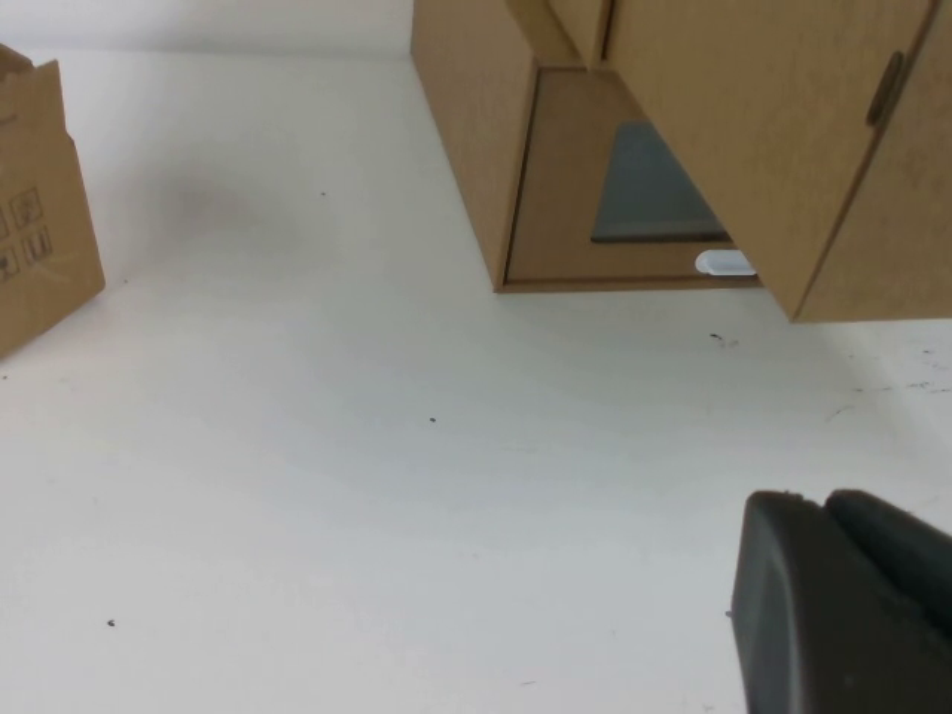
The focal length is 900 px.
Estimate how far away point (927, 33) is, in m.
0.237
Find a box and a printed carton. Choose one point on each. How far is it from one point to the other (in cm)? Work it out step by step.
Box: pixel (744, 121), depth ~ 31.7 cm
Printed carton: pixel (37, 208), depth ~ 42.4 cm
Difference in the image plane ~ 29.7 cm
Depth difference = 42.4 - 31.7 = 10.7 cm
Straight-line distance = sqrt(difference in the image plane**2 + depth difference**2) = sqrt(29.7**2 + 10.7**2) = 31.6 cm
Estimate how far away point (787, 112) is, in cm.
29.2
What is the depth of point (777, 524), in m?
0.098
